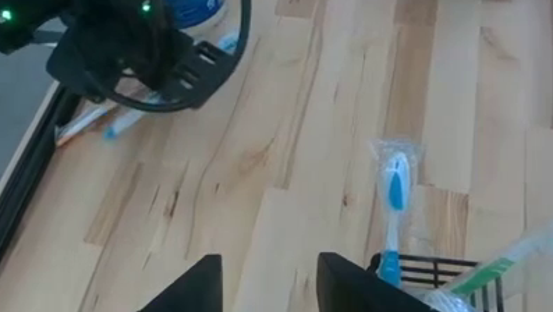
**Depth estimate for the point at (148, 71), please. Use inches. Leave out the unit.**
14.5

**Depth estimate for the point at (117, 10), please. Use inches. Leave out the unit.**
13.2

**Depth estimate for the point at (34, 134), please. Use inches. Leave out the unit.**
17.6

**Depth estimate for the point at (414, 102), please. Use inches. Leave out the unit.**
18.1

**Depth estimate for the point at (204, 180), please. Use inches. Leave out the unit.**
16.9

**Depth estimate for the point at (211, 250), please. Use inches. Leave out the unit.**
15.4

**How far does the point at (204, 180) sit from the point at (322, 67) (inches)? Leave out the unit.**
6.9

